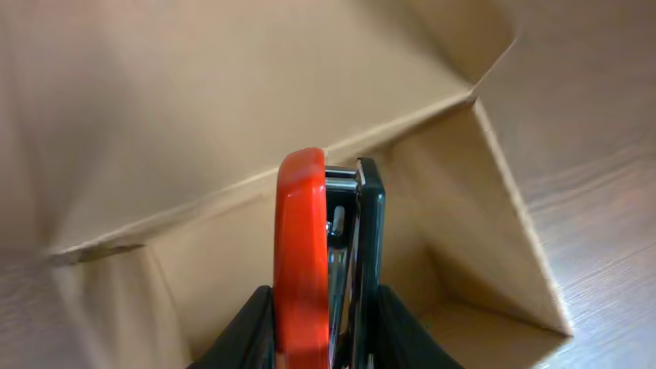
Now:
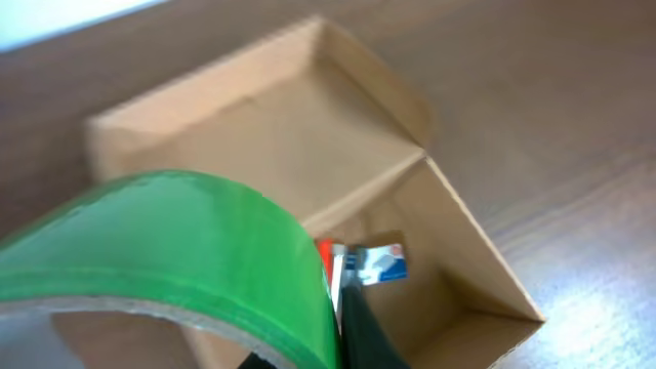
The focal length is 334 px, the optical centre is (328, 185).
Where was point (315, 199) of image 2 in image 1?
[313, 130]
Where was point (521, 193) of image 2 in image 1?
[527, 173]
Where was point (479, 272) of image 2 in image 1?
[489, 260]
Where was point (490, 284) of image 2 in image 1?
[501, 277]
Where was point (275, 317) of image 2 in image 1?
moved
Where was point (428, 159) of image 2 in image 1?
[478, 105]
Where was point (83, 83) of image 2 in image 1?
out of view
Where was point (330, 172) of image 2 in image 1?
[340, 96]
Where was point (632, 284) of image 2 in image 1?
[609, 286]
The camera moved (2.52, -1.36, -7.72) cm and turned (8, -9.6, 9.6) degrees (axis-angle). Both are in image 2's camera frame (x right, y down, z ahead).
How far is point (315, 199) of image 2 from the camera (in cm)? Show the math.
In image 1: (313, 130)
Lens distortion: small
With the camera's turn undone = (313, 130) rotated by (-8, 9.6, -9.6) degrees = (364, 175)
Parallax in x = 364 − 315 = 49 px
Pixels from centre = 364 − 328 = 36 px
Depth = (focal length × move right − pixels from centre × move ahead) ÷ parallax = (334 × 2.52 − 36 × (-7.72)) ÷ 49 = (841.68 − (-277.92)) ÷ 49 = 1119.6 ÷ 49 = 22.8 cm
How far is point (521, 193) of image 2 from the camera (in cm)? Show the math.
In image 1: (527, 173)
Lens distortion: small
With the camera's turn undone = (527, 173) rotated by (-8, 9.6, -9.6) degrees = (610, 179)
Parallax in x = 610 − 521 = 89 px
Pixels from centre = 610 − 328 = 282 px
Depth = (focal length × move right − pixels from centre × move ahead) ÷ parallax = (334 × 2.52 − 282 × (-7.72)) ÷ 89 = (841.68 − (-2177.04)) ÷ 89 = 3018.72 ÷ 89 = 33.9 cm
